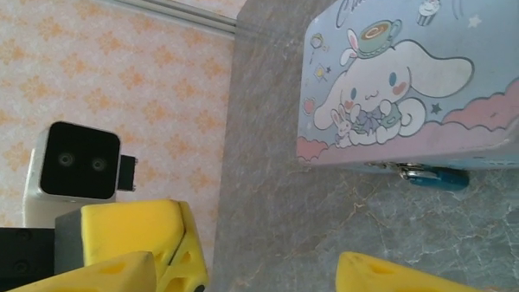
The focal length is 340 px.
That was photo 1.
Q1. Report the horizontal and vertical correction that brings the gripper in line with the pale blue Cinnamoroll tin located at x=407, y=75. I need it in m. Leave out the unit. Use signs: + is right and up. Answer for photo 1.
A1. 0.088, 0.024

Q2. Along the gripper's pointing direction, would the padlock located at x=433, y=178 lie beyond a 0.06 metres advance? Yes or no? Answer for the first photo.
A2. Yes.

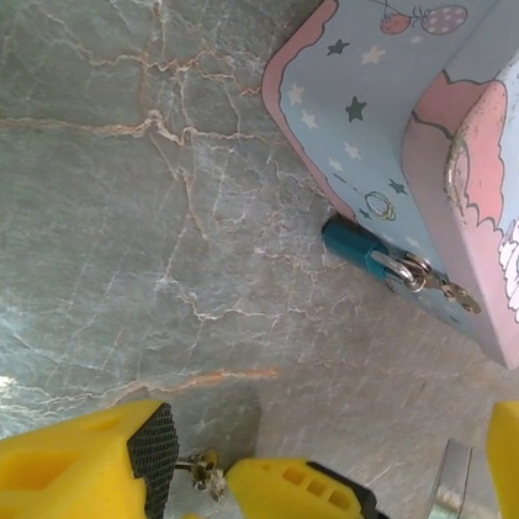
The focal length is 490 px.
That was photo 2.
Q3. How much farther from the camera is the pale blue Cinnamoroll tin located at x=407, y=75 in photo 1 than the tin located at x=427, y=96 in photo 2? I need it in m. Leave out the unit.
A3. 0.071

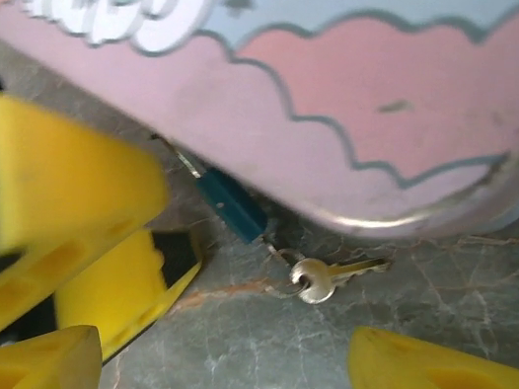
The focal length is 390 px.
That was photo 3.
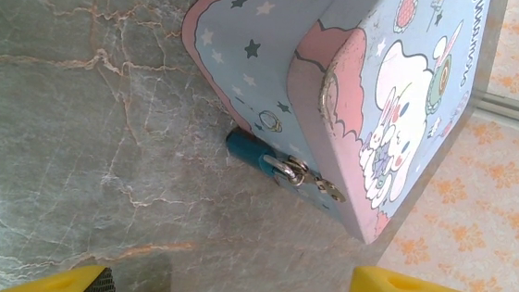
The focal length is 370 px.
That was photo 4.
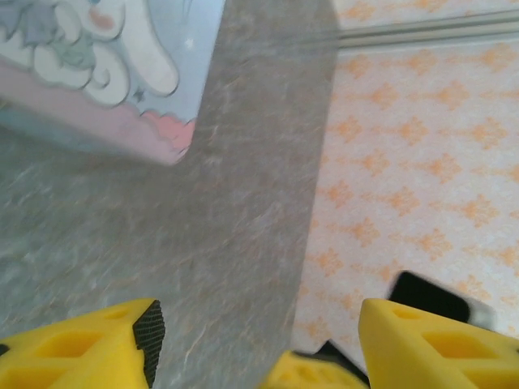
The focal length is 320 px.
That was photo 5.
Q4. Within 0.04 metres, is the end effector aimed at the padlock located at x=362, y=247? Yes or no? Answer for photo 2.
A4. Yes.

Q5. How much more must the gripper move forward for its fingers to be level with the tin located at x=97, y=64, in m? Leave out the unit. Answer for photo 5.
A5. 0.051

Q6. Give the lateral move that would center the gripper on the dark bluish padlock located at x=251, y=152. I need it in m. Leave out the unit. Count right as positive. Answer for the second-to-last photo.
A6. 0.011

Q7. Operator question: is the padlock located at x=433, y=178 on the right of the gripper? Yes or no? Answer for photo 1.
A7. Yes.

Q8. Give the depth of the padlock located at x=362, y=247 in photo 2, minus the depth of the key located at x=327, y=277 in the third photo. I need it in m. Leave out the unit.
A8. 0.080

